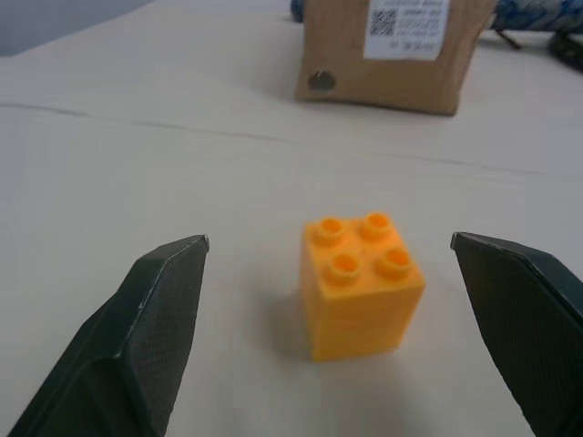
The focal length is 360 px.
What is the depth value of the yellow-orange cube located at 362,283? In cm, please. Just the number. 10.8
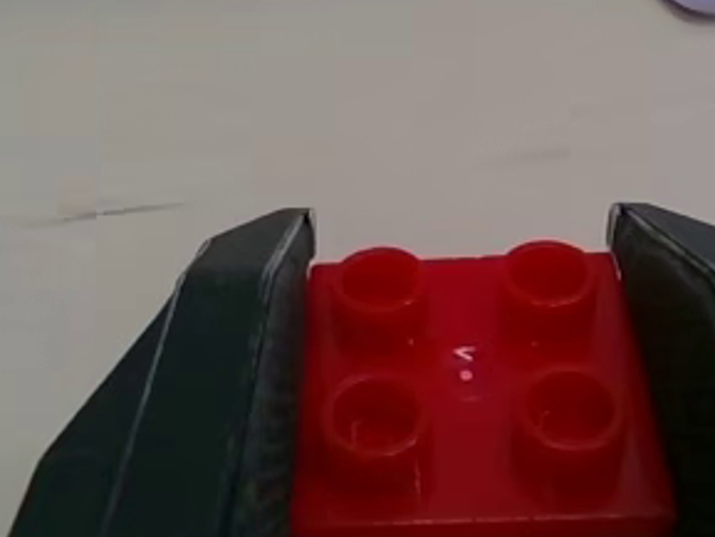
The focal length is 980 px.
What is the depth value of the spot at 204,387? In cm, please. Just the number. 6.7
